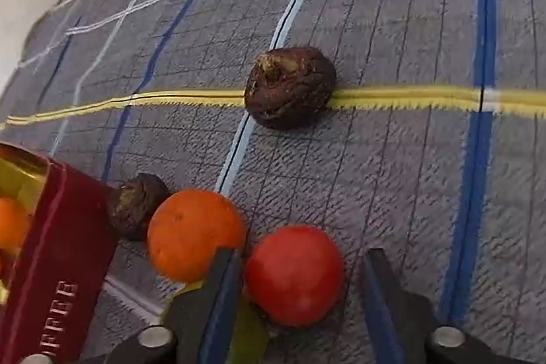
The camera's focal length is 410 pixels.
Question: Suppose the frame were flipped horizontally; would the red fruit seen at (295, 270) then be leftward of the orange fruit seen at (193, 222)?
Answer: Yes.

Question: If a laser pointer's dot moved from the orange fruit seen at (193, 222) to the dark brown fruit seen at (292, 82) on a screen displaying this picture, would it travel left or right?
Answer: Right.

